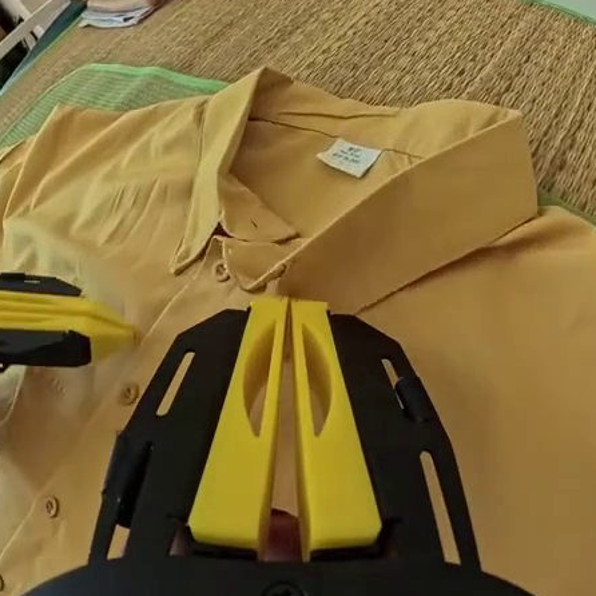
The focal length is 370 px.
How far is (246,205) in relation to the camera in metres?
0.205

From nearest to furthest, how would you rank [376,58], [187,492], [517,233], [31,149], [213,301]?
[187,492], [517,233], [213,301], [376,58], [31,149]

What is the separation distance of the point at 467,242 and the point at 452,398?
0.068 m

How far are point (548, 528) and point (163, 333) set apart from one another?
20.6 cm

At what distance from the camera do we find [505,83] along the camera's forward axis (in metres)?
0.201

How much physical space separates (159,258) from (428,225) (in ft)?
0.508

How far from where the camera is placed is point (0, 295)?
15.6cm

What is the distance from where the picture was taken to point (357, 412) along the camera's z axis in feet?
0.262

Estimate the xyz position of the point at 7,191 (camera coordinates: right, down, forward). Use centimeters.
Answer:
(-31.8, -12.0, 32.9)

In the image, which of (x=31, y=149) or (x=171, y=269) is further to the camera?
(x=31, y=149)

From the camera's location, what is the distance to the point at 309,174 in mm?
212

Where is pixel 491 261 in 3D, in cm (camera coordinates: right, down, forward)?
(9.0, -1.8, 16.3)

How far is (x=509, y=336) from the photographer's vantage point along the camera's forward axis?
0.148 m

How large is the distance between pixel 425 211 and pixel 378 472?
114 mm

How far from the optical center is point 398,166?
0.641 feet

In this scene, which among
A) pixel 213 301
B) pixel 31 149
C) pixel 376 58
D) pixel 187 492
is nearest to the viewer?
pixel 187 492

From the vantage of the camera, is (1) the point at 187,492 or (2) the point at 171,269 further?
(2) the point at 171,269

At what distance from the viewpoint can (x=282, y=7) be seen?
319 millimetres

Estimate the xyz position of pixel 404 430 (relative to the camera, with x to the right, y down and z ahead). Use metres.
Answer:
(0.023, 0.028, 0.076)

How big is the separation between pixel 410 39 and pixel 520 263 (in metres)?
0.203

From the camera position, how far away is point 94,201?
0.870ft

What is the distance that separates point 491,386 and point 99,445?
0.652 ft
